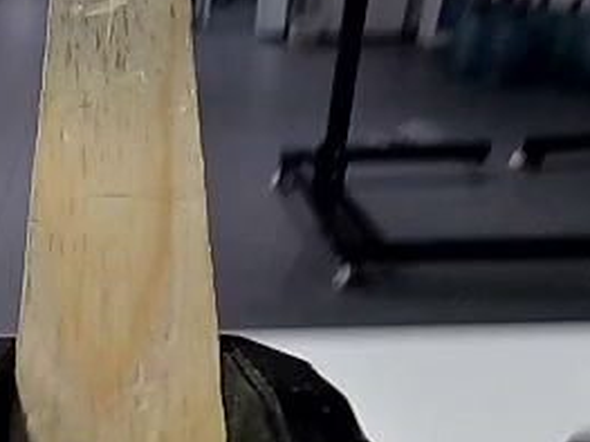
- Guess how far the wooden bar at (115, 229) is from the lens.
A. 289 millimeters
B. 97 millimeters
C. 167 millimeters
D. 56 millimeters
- B.
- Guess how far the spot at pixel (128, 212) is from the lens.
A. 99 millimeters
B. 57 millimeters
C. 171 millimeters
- A.
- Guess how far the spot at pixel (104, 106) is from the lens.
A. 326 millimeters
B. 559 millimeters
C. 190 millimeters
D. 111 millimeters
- D.
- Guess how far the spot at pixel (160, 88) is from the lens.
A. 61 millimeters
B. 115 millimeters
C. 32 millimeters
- B.
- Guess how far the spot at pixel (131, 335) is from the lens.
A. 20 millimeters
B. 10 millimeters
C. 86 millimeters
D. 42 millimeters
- C.
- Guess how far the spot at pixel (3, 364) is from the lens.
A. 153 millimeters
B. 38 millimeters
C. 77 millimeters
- C.
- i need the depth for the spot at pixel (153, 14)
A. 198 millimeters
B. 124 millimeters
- B.
